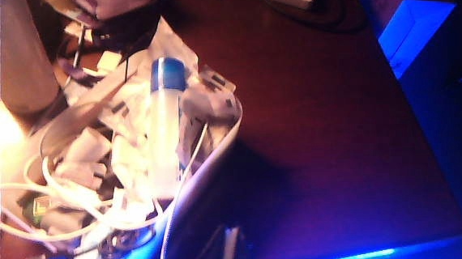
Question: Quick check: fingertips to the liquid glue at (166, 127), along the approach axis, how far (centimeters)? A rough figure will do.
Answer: Roughly 26 centimeters.

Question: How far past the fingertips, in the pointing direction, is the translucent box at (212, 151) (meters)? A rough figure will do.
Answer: Roughly 0.25 meters.

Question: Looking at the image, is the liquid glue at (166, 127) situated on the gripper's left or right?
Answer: Left.

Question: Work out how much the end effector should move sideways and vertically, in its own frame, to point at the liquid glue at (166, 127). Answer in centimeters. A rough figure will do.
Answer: Left: 10 centimeters and down: 15 centimeters.

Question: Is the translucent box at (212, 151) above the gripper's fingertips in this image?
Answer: Yes.

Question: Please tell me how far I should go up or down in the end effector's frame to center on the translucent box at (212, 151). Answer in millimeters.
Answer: Down: 176 millimeters.

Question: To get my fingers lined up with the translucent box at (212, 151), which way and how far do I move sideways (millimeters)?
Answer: Left: 51 millimeters.

